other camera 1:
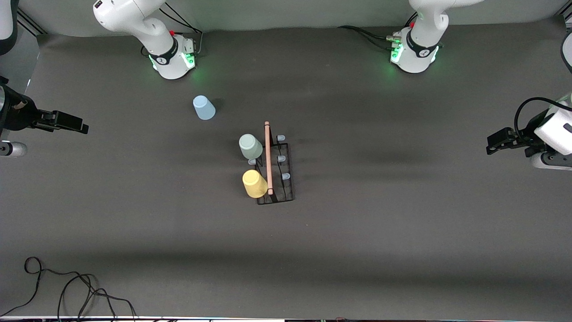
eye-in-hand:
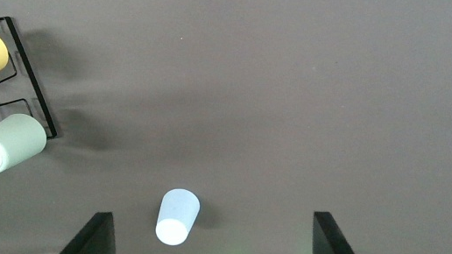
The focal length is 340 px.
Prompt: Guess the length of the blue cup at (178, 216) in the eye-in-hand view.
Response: 111mm

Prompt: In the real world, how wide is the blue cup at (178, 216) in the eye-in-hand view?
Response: 66mm

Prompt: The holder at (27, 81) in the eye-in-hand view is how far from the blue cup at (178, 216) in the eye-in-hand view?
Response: 363mm

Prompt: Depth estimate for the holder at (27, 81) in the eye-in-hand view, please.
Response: 607mm

